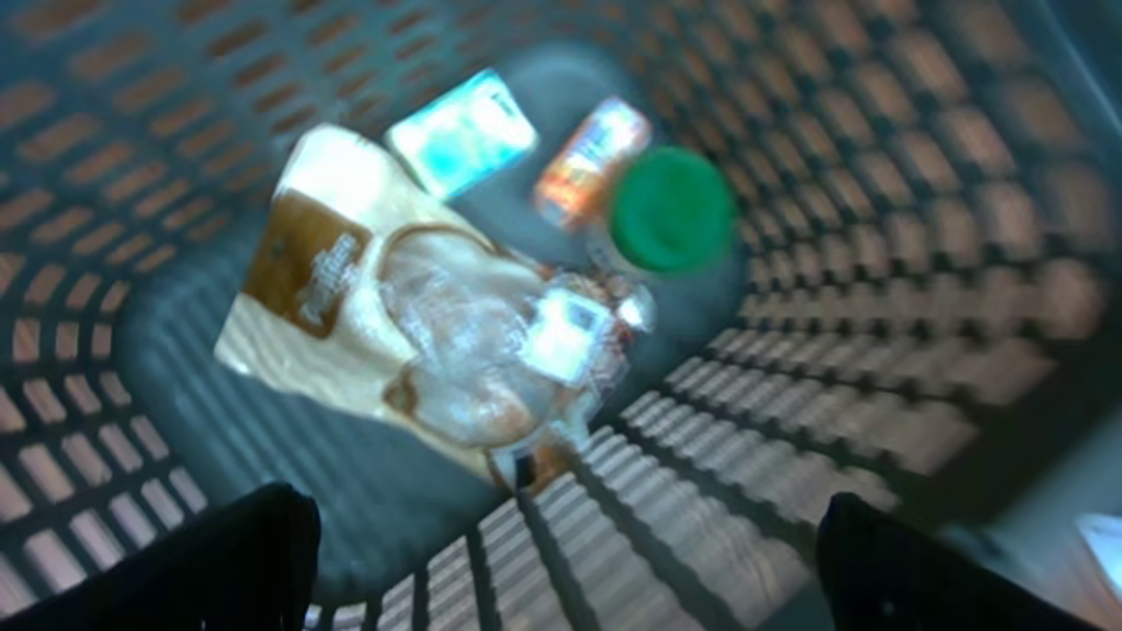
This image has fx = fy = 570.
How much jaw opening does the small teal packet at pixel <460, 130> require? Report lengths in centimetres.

My estimate is 5.4 centimetres.

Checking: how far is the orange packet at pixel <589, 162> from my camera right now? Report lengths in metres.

Depth: 0.330 metres.

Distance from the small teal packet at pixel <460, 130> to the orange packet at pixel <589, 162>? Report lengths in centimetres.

Estimated: 8.1 centimetres.

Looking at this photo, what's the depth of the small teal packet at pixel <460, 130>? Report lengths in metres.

The depth is 0.342 metres.

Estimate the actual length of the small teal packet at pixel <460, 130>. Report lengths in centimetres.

My estimate is 7.6 centimetres.

